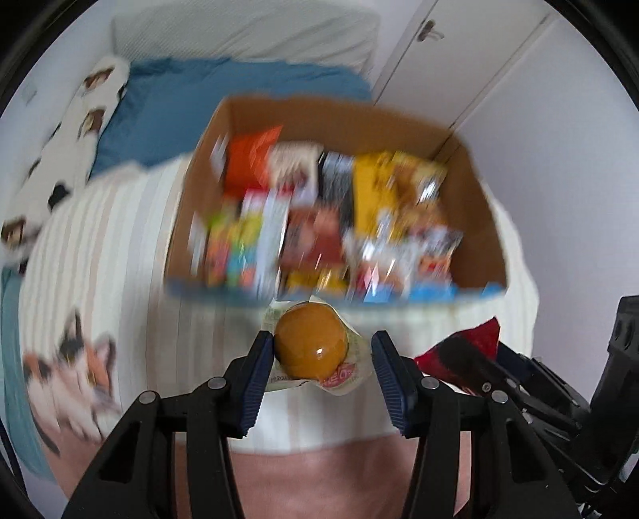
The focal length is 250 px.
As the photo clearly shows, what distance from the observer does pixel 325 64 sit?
958 millimetres

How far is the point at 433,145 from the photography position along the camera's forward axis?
302 mm

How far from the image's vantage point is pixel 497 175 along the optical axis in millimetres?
1330

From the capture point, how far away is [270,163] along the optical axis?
0.273 metres

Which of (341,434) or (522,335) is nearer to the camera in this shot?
(341,434)

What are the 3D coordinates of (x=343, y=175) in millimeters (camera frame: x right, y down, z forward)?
(28, -123, 289)

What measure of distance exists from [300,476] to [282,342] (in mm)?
257

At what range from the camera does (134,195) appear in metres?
0.248

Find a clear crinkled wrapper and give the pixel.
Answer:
(310, 346)

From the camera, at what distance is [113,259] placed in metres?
0.231

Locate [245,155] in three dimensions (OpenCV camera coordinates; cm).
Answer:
(-9.1, -14.1, 25.8)

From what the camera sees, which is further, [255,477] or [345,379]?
[255,477]

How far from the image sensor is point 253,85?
0.773 meters

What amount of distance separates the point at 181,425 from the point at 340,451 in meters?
0.269

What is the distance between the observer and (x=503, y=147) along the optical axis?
3.932ft

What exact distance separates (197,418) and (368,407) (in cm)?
26.1

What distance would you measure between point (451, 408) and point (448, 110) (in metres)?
2.125

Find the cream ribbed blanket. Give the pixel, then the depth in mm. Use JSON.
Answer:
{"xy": [132, 248], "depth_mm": 243}

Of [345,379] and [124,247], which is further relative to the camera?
[124,247]
